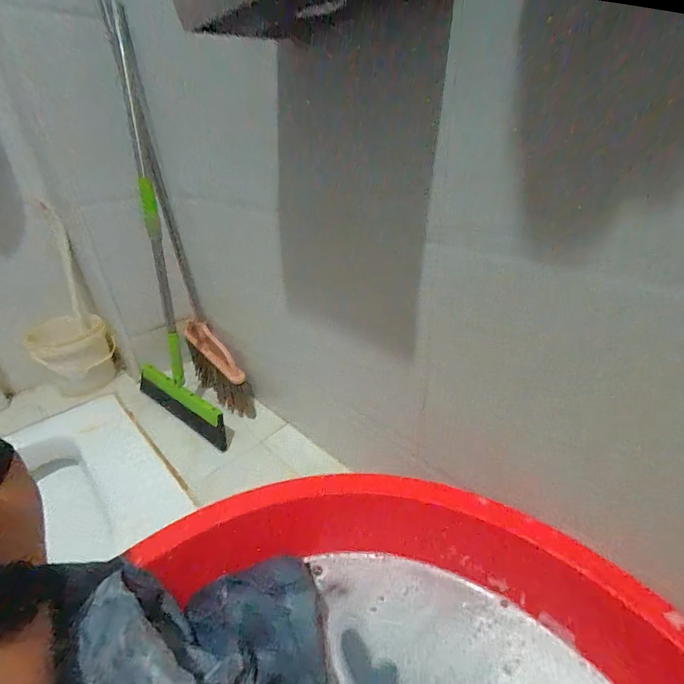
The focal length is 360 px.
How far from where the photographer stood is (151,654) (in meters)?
0.253

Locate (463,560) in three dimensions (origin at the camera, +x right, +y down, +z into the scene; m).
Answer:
(0.138, 0.249, 0.412)

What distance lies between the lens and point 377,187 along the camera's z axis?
36.8cm

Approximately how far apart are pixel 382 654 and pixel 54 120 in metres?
0.951

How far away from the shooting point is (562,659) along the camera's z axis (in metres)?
0.346

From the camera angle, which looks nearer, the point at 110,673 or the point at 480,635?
the point at 110,673

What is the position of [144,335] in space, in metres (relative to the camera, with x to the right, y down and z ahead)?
(-0.486, -0.017, 0.890)

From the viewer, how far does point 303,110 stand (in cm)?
33.7

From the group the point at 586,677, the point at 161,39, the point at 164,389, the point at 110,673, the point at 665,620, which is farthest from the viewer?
the point at 164,389

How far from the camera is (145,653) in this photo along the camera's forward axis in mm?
252

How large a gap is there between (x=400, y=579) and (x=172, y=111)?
0.763 metres

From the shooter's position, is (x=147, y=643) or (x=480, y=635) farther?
(x=480, y=635)

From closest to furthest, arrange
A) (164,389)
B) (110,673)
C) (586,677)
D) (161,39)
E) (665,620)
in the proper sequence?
(110,673)
(665,620)
(586,677)
(161,39)
(164,389)

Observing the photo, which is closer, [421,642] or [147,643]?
[147,643]

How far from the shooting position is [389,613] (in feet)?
1.275

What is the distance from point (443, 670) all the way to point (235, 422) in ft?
1.811

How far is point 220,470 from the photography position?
0.658m

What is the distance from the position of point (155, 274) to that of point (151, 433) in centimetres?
34.3

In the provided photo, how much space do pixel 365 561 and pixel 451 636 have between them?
0.365ft

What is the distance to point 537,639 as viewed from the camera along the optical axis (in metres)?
0.360

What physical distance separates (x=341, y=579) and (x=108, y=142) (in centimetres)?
79.9

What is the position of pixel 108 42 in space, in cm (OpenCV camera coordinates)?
(-38.4, -49.2, 59.4)

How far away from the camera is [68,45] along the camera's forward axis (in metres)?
0.605
